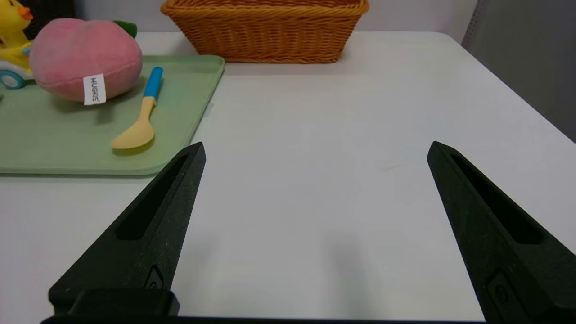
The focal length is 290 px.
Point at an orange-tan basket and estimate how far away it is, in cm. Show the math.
Position in the image: (266, 33)
Endpoints: (182, 31), (352, 31)
Size in the image = 352 - 182 = 170 px
True size ≈ 24.5 cm
Distance = focal length · true size / size in the image = 290 · 24.5 / 170 = 41.8 cm
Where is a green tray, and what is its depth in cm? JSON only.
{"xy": [53, 149], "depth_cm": 29.8}
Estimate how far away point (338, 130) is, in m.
0.321
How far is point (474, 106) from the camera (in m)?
0.357
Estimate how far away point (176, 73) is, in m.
0.427
